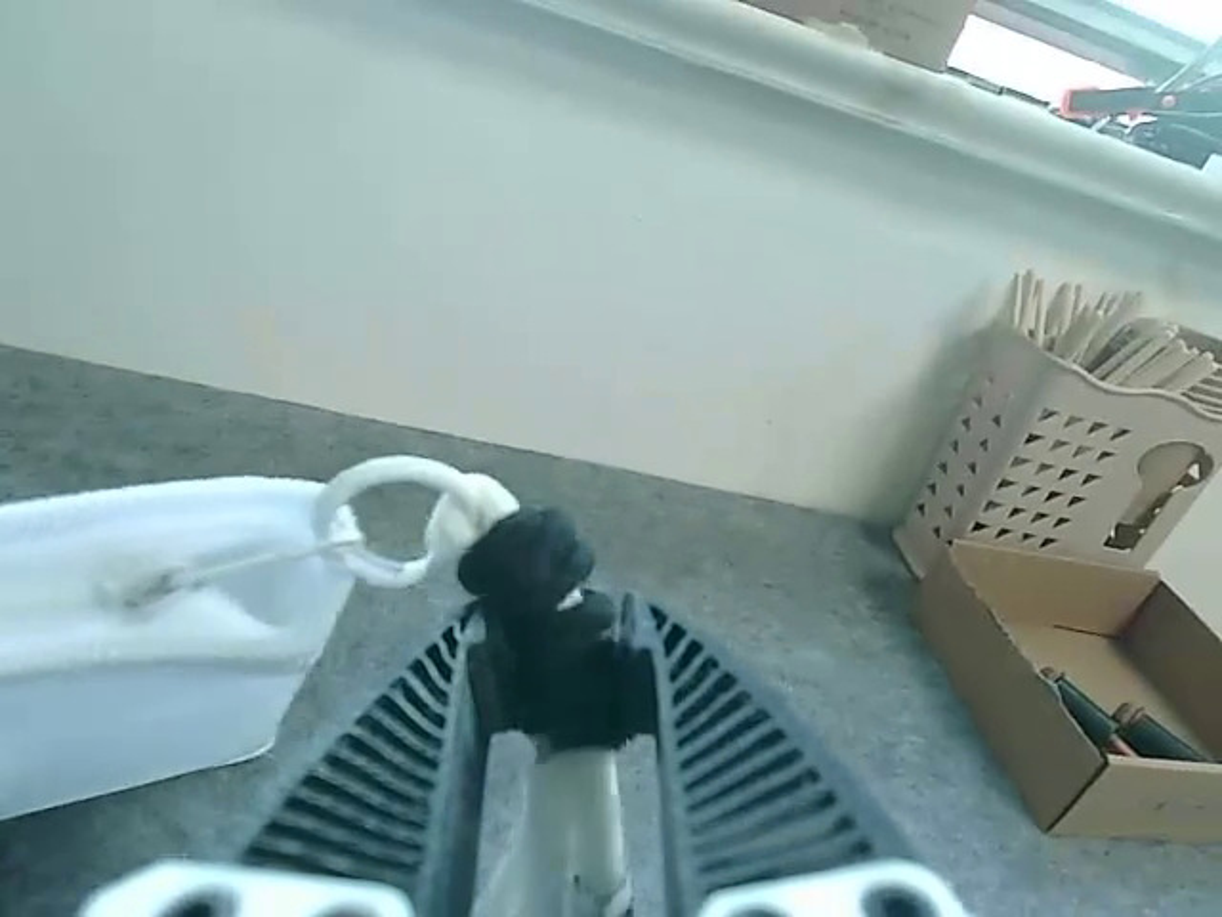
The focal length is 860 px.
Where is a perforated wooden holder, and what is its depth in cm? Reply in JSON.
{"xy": [1051, 459], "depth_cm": 51.2}
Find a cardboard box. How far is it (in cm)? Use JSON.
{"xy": [1083, 631], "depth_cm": 53.0}
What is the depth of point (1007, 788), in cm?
38.8
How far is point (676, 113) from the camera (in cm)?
44.9
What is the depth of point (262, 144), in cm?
42.6
